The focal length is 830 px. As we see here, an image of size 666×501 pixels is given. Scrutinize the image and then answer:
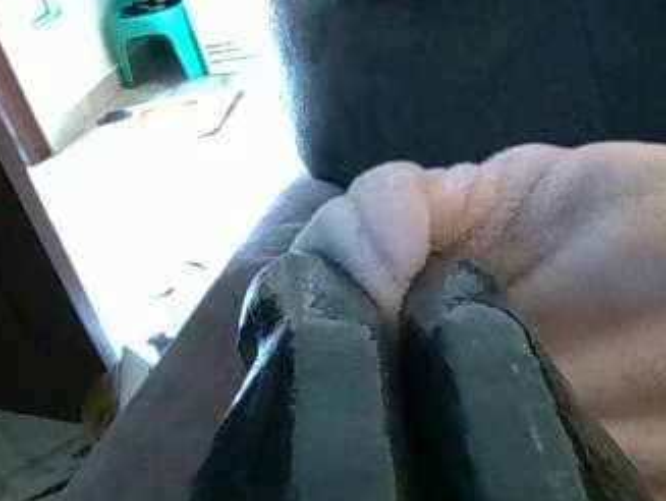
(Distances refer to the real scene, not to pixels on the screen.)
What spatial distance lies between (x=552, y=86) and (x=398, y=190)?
65.2 centimetres

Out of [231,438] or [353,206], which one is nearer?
[231,438]

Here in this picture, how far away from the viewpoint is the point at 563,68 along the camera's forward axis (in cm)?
71.1

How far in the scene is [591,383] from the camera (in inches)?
4.08

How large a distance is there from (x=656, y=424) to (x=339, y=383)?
0.05m

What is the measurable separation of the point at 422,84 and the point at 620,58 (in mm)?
168

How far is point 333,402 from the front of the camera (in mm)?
63

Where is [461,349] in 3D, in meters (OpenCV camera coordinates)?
(0.011, 0.009, 0.072)

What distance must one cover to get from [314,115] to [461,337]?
75.3cm

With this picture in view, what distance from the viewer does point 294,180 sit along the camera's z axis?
2.859ft

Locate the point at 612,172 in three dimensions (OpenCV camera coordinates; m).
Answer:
(0.038, -0.011, 0.115)

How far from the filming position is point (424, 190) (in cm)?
10.6

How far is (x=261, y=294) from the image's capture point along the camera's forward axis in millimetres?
87

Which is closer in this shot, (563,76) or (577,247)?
(577,247)

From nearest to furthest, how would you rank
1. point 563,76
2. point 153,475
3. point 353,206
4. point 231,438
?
1. point 231,438
2. point 353,206
3. point 153,475
4. point 563,76

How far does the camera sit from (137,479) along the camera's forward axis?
52.7 centimetres

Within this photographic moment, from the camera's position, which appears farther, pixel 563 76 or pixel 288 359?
pixel 563 76

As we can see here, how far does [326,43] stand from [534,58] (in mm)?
198

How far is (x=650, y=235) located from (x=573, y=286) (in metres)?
0.01

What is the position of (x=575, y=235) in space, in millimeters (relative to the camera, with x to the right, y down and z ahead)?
(32, -2, 110)

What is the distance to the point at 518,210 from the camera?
11.1cm

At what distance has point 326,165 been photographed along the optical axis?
0.83 m

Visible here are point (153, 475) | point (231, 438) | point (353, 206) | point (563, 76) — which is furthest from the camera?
point (563, 76)
